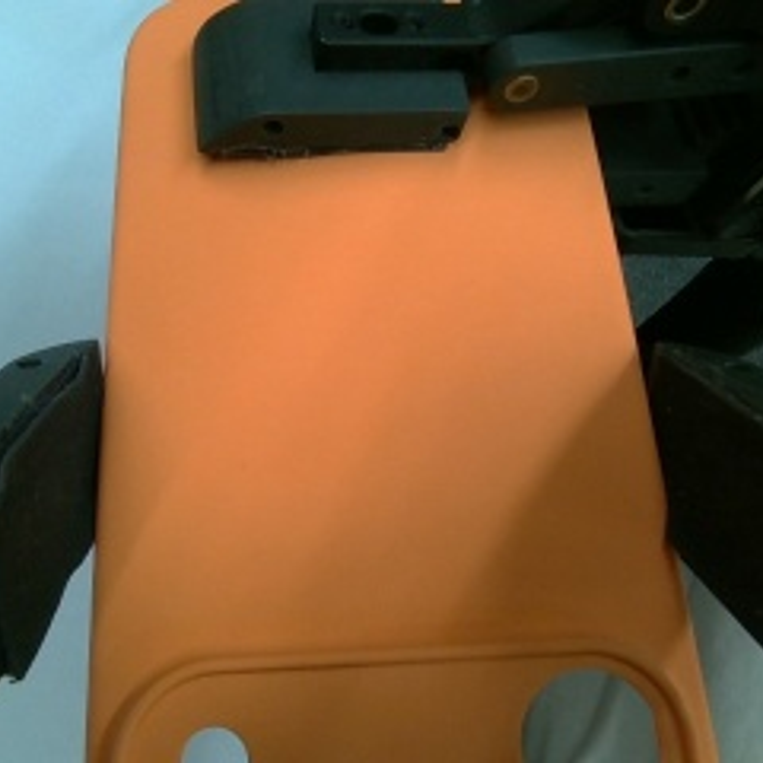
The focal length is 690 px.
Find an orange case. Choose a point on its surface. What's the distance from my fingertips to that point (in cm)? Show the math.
Where the fingertips would meet: at (392, 394), depth ≈ 11.2 cm
Orange case: at (383, 551), depth ≈ 8.3 cm
Ahead = object depth - fingertip depth = 8.3 - 11.2 = -2.9 cm
Right of the fingertips ≈ -0.4 cm
Down from the fingertips ≈ 1.8 cm
Straight-line distance = √(ahead² + right² + down²) = √((-2.9)² + (-0.4)² + 1.8²) = 3.4 cm
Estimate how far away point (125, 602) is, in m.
0.081
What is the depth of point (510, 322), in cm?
9.1
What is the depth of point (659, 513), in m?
0.086
